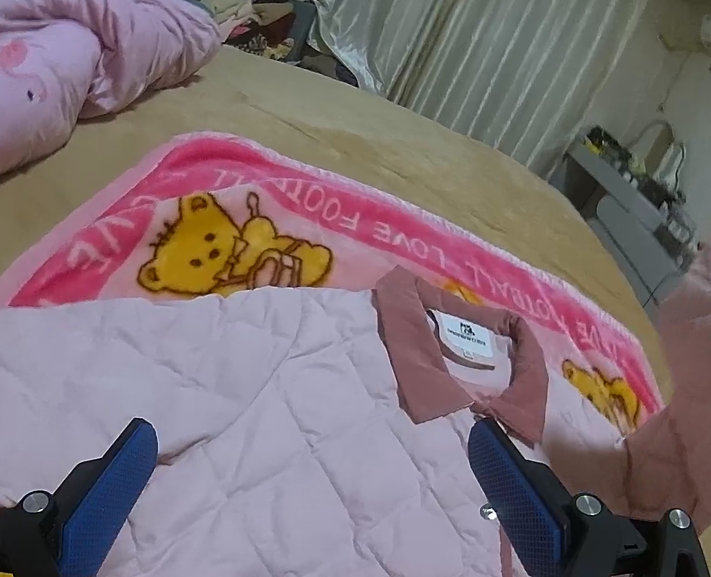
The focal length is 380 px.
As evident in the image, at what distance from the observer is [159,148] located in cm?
51.2

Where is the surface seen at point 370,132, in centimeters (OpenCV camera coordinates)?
(4.7, -41.8, 97.1)

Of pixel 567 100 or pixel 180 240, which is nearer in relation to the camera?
pixel 180 240

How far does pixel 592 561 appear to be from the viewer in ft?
0.16

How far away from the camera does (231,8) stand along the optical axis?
1.30 metres

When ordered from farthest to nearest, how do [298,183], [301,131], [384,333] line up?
[301,131] > [298,183] > [384,333]

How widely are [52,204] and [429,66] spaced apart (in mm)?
2446

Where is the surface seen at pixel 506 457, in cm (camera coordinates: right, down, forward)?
(4.2, 4.4, 9.0)

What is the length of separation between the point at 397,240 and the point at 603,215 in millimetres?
2134

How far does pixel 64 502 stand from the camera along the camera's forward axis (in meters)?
0.05

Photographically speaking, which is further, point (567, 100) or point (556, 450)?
point (567, 100)

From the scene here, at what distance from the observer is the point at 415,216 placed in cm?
64.1

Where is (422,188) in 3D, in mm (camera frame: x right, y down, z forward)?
(148, -218, 806)

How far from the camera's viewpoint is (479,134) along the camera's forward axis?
2.51 meters

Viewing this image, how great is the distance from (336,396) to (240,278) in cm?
17.5

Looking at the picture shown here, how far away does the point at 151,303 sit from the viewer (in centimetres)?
28.5

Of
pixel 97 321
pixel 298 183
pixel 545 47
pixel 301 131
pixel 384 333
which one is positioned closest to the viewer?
pixel 97 321

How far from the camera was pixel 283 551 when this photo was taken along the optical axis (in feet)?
0.65

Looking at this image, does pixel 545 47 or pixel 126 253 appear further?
pixel 545 47

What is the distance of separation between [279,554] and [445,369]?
9.49 inches

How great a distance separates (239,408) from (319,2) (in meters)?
2.58

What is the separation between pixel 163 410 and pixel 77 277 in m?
0.20

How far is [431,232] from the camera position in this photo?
627mm
